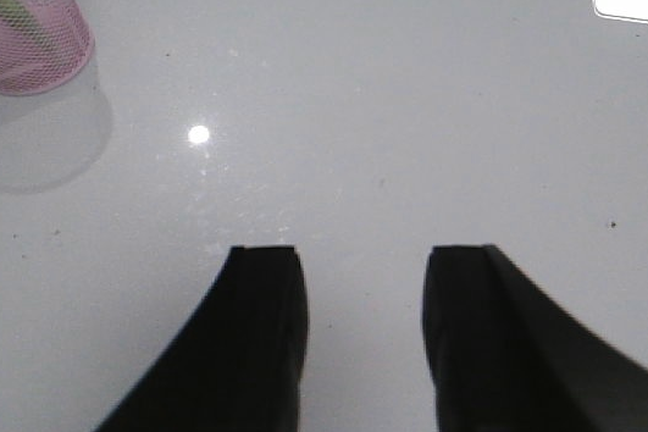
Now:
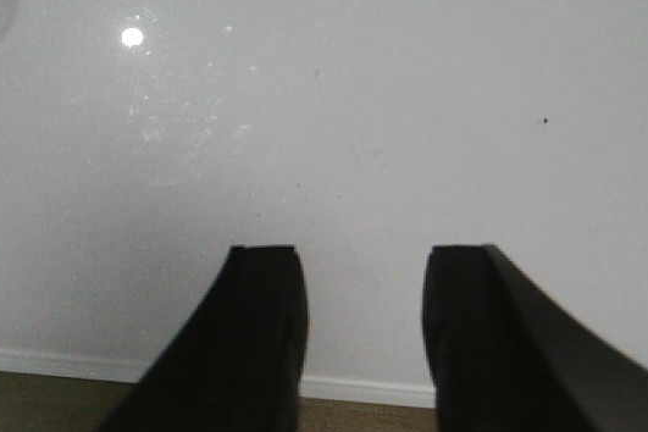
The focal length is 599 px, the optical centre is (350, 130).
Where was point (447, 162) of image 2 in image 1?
hidden
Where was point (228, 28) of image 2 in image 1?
[298, 142]
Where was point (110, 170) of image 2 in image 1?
[190, 281]
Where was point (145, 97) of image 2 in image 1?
[223, 209]
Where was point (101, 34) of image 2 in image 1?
[184, 152]
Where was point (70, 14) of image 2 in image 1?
[157, 134]
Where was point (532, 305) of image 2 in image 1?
on the gripper
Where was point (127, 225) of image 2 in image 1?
hidden
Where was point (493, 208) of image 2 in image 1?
hidden
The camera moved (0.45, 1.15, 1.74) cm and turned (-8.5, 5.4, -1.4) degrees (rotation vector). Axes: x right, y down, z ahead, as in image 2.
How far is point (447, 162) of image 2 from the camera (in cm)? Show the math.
Same point in image 1: hidden, so can't triangulate
Depth ≈ 36.6 cm
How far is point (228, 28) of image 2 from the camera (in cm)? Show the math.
Same point in image 1: (298, 142)
Lens distortion: small
With the camera's turn undone = (298, 142) rotated by (8.5, -5.4, 1.4) degrees = (241, 50)
Disparity in y = 50 − 28 = 22 px
Pixels from centre = 50 − 130 = -80 px
Depth = (focal length × move down − pixels from centre × move ahead) / disparity = (599 × 1.15 − (-80) × 1.74) / 22 = (688.85 − (-139.2)) / 22 = 828.05 / 22 = 37.6 cm
